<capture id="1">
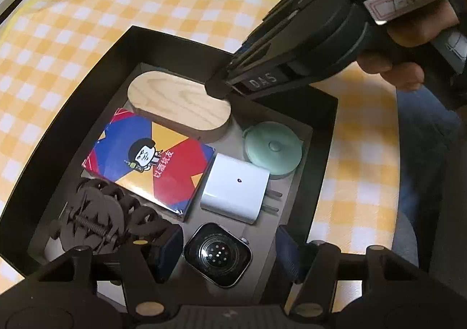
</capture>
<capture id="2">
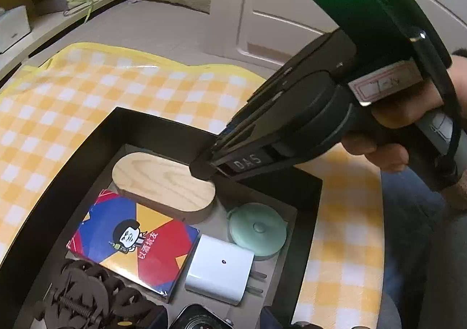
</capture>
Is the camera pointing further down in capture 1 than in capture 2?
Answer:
Yes
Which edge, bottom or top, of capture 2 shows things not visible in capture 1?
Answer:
Top
